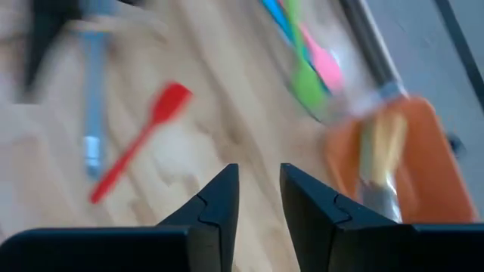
What's the lateral misalignment of the slim red utensil @ <175, 94> relative to the jaws? Tell me briefly.
Estimate: 0.104 m to the left.
how far away is the slim red utensil @ <175, 94> from the camera in this shot
Tell me briefly.
Depth: 0.356 m.
